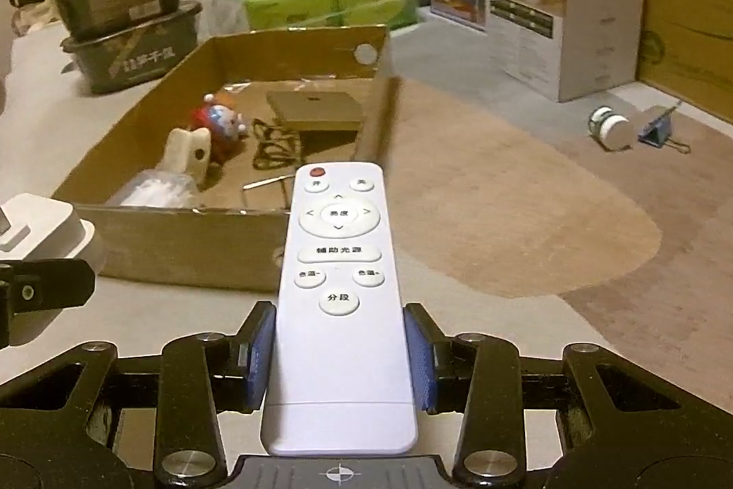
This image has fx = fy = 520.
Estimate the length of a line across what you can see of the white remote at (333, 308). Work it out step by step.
Physical span ≈ 3.3 cm
Endpoints: (277, 308), (401, 308)
Span in pixels = 401 − 277 = 124 px
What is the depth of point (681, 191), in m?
0.352
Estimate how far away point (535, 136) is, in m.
0.441
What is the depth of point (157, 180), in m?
0.392
